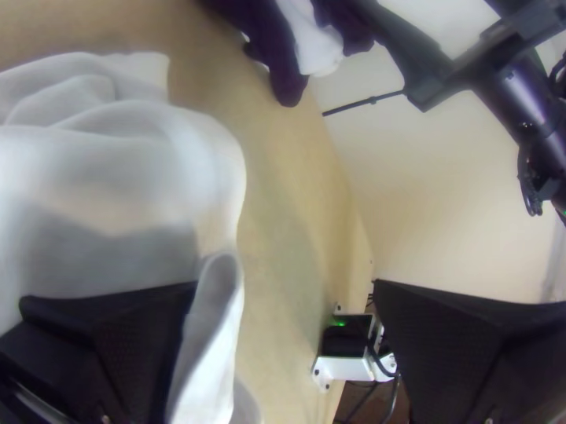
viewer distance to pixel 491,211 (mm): 947
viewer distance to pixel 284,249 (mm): 259
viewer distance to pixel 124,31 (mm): 132
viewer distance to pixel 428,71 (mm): 149
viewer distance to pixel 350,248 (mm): 415
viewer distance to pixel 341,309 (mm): 350
